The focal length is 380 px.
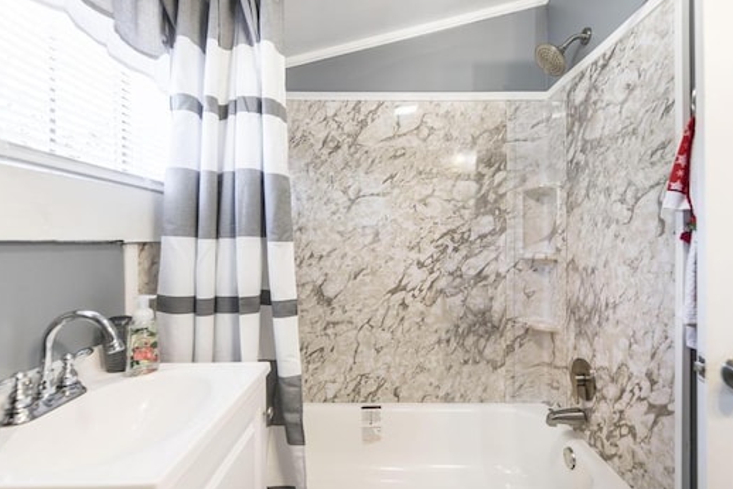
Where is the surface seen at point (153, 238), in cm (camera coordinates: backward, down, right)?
(-122, -2, -65)

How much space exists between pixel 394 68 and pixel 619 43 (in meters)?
1.03

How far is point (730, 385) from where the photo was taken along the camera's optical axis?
716 mm

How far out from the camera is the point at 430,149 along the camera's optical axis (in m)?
1.90

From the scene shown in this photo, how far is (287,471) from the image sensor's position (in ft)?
4.03

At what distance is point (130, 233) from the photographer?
112 centimetres

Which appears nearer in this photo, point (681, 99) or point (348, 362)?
point (681, 99)

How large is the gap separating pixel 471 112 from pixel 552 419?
1460mm

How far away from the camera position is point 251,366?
3.43ft

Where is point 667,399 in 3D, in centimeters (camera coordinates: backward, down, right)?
(-104, 44, 86)

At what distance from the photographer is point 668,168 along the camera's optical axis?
3.31ft

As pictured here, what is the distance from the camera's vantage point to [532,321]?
70.0 inches

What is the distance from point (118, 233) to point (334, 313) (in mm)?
1075

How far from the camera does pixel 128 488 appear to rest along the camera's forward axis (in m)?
0.54

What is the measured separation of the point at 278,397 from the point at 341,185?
3.52 ft

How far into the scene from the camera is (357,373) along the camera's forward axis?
1.94m

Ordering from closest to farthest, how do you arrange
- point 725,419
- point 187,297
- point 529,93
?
point 725,419
point 187,297
point 529,93

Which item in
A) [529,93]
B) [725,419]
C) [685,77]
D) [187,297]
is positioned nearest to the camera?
[725,419]

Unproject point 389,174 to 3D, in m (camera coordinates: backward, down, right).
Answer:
(-1.92, -0.36, 0.13)

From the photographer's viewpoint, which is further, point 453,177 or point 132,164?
point 453,177

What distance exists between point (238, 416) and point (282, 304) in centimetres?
36

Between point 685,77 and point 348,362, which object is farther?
point 348,362

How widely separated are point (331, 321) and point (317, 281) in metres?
0.21
